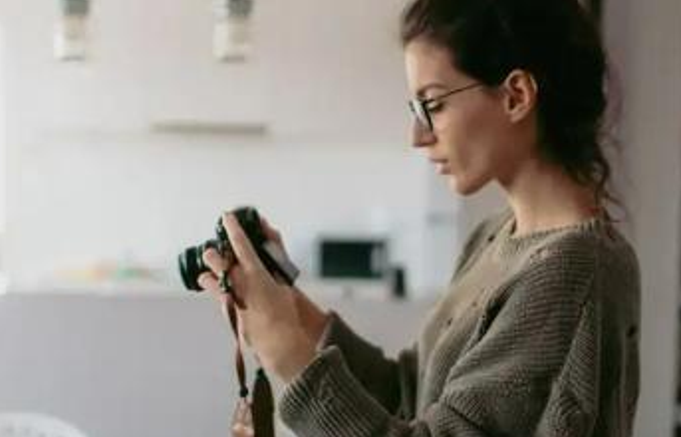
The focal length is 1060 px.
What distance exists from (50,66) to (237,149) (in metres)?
0.98

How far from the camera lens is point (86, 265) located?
18.5 ft

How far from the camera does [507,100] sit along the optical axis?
1032 mm

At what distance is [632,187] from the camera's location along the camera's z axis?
114 inches

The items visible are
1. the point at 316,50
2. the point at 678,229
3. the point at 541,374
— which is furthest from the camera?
the point at 316,50

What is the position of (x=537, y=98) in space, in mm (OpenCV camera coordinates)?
(193, -118, 1037)

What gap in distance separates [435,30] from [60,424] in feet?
6.67

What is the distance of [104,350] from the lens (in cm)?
320

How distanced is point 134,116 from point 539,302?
4.61m

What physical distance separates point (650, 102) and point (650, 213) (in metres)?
0.31

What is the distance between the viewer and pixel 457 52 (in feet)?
3.39

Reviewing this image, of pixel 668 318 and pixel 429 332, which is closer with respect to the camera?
pixel 429 332

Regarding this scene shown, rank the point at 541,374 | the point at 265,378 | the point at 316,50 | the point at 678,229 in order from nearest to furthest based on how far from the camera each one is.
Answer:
the point at 541,374 < the point at 265,378 < the point at 678,229 < the point at 316,50

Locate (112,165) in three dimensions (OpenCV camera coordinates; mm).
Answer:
(-1152, -265, 5567)

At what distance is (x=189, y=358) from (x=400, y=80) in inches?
97.3

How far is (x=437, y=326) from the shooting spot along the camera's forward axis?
115 centimetres

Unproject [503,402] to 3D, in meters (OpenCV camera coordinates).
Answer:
(0.14, 0.16, 0.93)

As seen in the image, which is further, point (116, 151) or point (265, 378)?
point (116, 151)

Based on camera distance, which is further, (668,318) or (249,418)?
(668,318)

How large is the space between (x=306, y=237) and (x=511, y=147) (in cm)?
450

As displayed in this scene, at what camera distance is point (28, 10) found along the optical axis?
17.5 ft

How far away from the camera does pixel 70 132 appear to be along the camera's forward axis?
18.1 ft

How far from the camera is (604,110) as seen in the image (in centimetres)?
110
